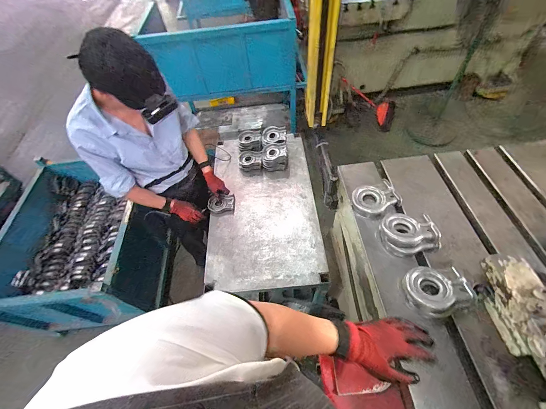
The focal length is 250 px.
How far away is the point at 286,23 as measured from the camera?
1.61 m

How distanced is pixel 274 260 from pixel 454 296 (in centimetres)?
64.1

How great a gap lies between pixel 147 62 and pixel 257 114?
80.11 inches

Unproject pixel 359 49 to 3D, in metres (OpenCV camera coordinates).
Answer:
(0.819, -1.465, 2.369)

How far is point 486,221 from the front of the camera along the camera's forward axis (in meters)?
0.68

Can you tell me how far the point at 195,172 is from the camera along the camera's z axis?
47.26 inches

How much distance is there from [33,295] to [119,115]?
108.0 cm

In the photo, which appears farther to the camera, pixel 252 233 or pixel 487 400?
pixel 252 233

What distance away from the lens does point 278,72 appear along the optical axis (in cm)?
184.7

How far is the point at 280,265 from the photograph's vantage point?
1.03m

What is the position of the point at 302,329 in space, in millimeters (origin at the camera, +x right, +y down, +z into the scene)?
(48, 205, 413)

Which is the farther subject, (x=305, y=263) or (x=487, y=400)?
(x=305, y=263)

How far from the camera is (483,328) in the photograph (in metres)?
0.53

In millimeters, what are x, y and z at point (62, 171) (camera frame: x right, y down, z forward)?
(-1308, -207, 1561)

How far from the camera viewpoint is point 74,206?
165.1 cm

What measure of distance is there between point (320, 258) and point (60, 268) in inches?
57.59

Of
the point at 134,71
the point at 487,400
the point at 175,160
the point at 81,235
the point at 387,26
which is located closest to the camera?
the point at 487,400

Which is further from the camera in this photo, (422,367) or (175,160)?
(175,160)

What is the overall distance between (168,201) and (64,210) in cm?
107.4

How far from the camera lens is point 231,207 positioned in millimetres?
1202

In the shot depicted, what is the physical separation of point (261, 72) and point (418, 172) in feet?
4.86

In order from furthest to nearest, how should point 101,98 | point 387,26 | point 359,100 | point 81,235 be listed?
point 359,100 > point 387,26 > point 81,235 > point 101,98

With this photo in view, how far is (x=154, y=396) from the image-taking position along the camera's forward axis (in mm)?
150
